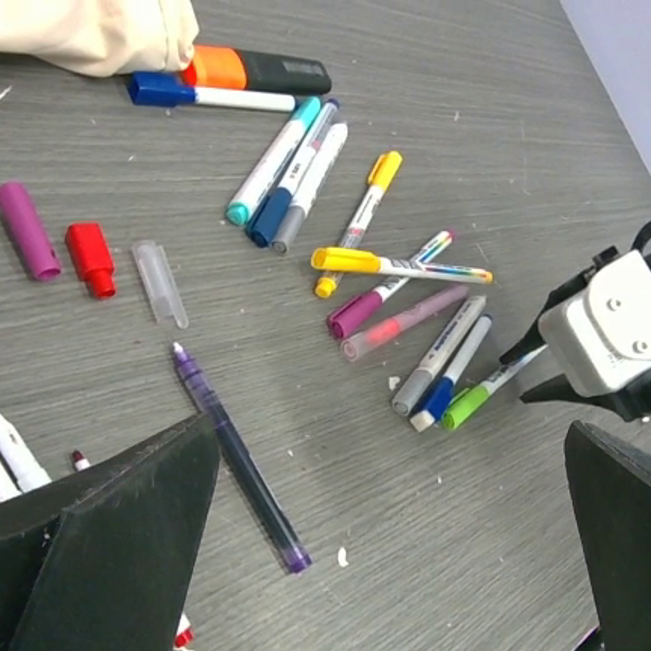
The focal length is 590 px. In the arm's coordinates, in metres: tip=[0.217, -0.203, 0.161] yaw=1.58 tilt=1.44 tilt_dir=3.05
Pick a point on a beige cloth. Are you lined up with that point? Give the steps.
Beige cloth: pixel (85, 37)
Going straight down, the gripper lands at: (195, 542)
Gap right in the picture ≈ -0.106 m
Gap up in the picture ≈ 0.217 m
Picture right, in the arm's axes = (cos(yaw), sin(yaw)) = (cos(1.58), sin(1.58)) = (-0.009, 1.000)
Picture up, in the arm's axes = (-sin(yaw), cos(yaw)) = (-1.000, -0.009)
Move = gap right × picture right + gap up × picture up = -0.106 × (-0.009, 1.000) + 0.217 × (-1.000, -0.009) = (-0.216, -0.108) m
Goal = tip + move = (0.217, -0.203) + (-0.216, -0.108) = (0.001, -0.311) m
Distance to move = √((-0.216)² + (-0.108)²) = 0.241 m
Lined up (within 0.02 m)? 0.241 ≥ 0.02, so no
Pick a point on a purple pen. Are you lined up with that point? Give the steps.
Purple pen: pixel (236, 453)
Going straight down, the gripper lands at: (195, 542)
Gap right in the picture ≈ 0.009 m
Gap up in the picture ≈ 0.040 m
Picture right, in the arm's axes = (cos(yaw), sin(yaw)) = (cos(1.58), sin(1.58)) = (-0.009, 1.000)
Picture up, in the arm's axes = (-sin(yaw), cos(yaw)) = (-1.000, -0.009)
Move = gap right × picture right + gap up × picture up = 0.009 × (-0.009, 1.000) + 0.040 × (-1.000, -0.009) = (-0.040, 0.009) m
Goal = tip + move = (0.217, -0.203) + (-0.040, 0.009) = (0.177, -0.194) m
Distance to move = √((-0.040)² + 0.009²) = 0.041 m
Lined up (within 0.02 m)? 0.041 ≥ 0.02, so no
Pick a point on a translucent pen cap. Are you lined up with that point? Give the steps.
Translucent pen cap: pixel (148, 252)
Going straight down, the gripper lands at: (195, 542)
Gap right in the picture ≈ -0.050 m
Gap up in the picture ≈ 0.125 m
Picture right, in the arm's axes = (cos(yaw), sin(yaw)) = (cos(1.58), sin(1.58)) = (-0.009, 1.000)
Picture up, in the arm's axes = (-sin(yaw), cos(yaw)) = (-1.000, -0.009)
Move = gap right × picture right + gap up × picture up = -0.050 × (-0.009, 1.000) + 0.125 × (-1.000, -0.009) = (-0.125, -0.051) m
Goal = tip + move = (0.217, -0.203) + (-0.125, -0.051) = (0.092, -0.254) m
Distance to move = √((-0.125)² + (-0.051)²) = 0.135 m
Lined up (within 0.02 m)? 0.135 ≥ 0.02, so no
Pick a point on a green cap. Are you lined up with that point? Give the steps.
Green cap: pixel (467, 401)
Going straight down, the gripper lands at: (195, 542)
Gap right in the picture ≈ 0.147 m
Gap up in the picture ≈ 0.104 m
Picture right, in the arm's axes = (cos(yaw), sin(yaw)) = (cos(1.58), sin(1.58)) = (-0.009, 1.000)
Picture up, in the arm's axes = (-sin(yaw), cos(yaw)) = (-1.000, -0.009)
Move = gap right × picture right + gap up × picture up = 0.147 × (-0.009, 1.000) + 0.104 × (-1.000, -0.009) = (-0.105, 0.146) m
Goal = tip + move = (0.217, -0.203) + (-0.105, 0.146) = (0.112, -0.057) m
Distance to move = √((-0.105)² + 0.146²) = 0.180 m
Lined up (within 0.02 m)? 0.180 ≥ 0.02, so no
